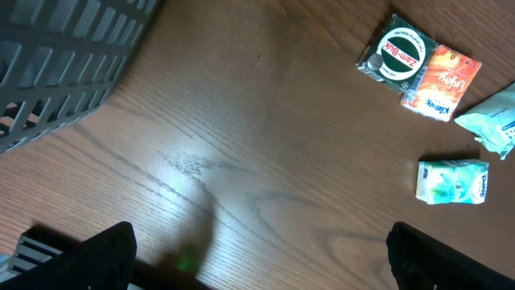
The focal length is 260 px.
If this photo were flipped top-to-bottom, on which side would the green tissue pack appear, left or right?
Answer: right
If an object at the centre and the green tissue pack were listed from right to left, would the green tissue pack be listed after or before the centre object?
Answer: before
